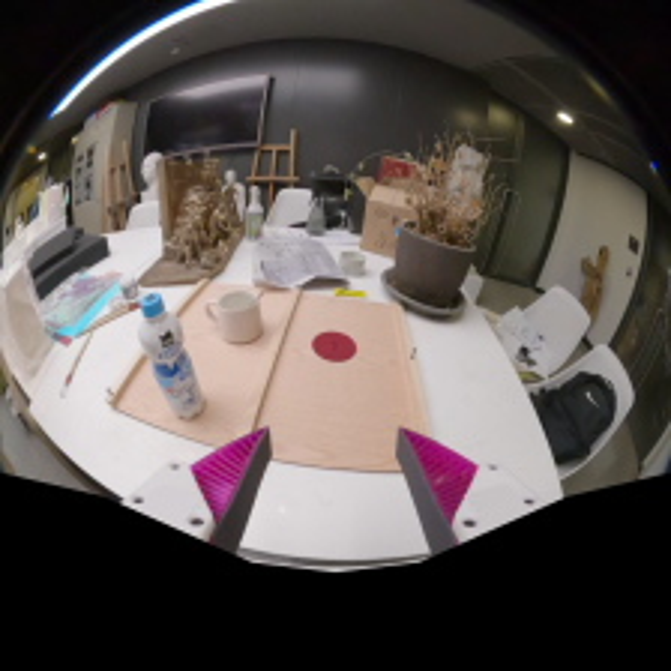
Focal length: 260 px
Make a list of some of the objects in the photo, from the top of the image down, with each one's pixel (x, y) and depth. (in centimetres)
white chair: [292, 205], 177.1 cm
plastic bottle: [256, 211], 89.2 cm
cardboard box: [384, 214], 90.3 cm
white chair: [142, 217], 149.6 cm
brown sculpture: [202, 226], 68.9 cm
newspaper: [280, 262], 82.7 cm
white mug: [238, 316], 46.8 cm
plastic bottle: [160, 336], 26.0 cm
newspaper: [519, 336], 113.4 cm
red round coaster: [331, 345], 54.2 cm
wooden board: [316, 411], 41.1 cm

